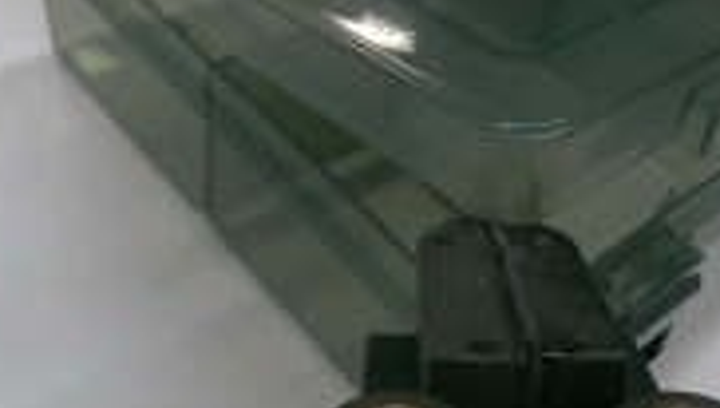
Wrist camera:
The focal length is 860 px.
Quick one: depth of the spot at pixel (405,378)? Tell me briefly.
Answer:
Measured from the camera, the spot at pixel (405,378) is 8.5 centimeters away.
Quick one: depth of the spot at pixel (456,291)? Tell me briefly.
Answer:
Measured from the camera, the spot at pixel (456,291) is 8.5 centimeters away.
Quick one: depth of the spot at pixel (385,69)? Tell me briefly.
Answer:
Measured from the camera, the spot at pixel (385,69) is 10.3 centimeters away.
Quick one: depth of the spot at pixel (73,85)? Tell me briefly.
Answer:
Measured from the camera, the spot at pixel (73,85) is 19.3 centimeters away.
